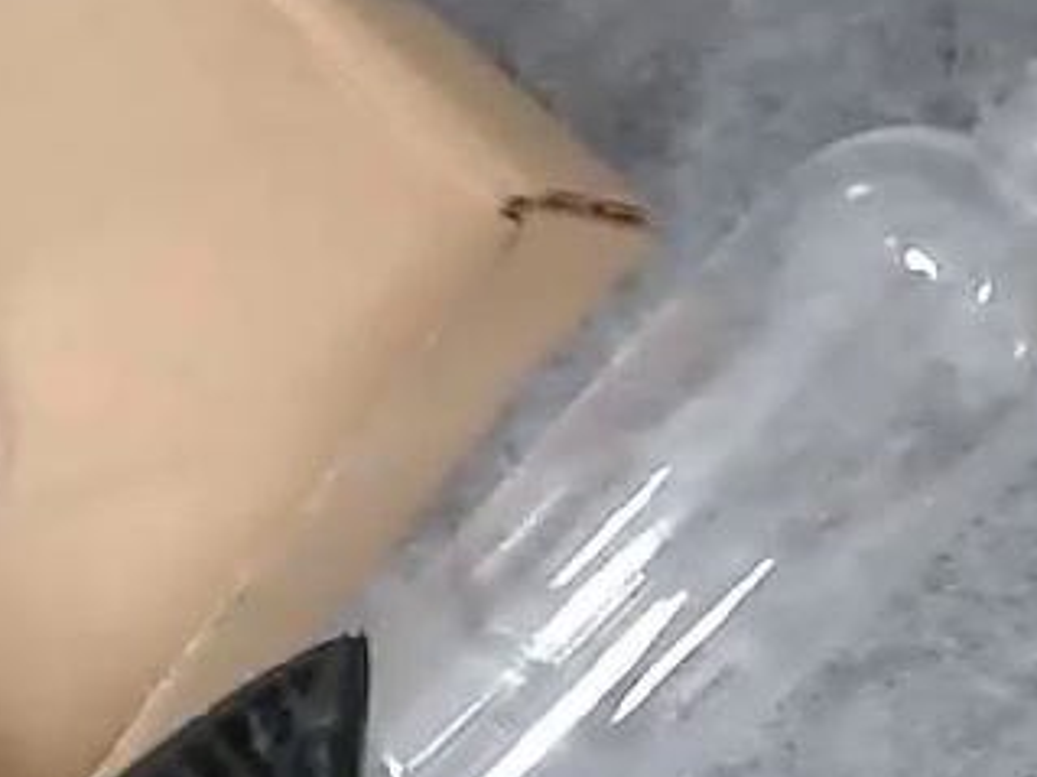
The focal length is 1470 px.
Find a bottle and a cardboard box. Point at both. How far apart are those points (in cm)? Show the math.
Bottle: at (879, 349), depth ≈ 18.8 cm
Cardboard box: at (258, 242), depth ≈ 21.7 cm
Difference across the image ≈ 8.6 cm
Depth difference = 21.7 − 18.8 = 2.9 cm
Total distance = √(difference across the image² + depth difference²) = √(8.6² + 2.9²) = 9.1 cm
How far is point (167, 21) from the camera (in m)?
0.21
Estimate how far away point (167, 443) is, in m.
0.23
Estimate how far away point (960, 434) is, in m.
0.19
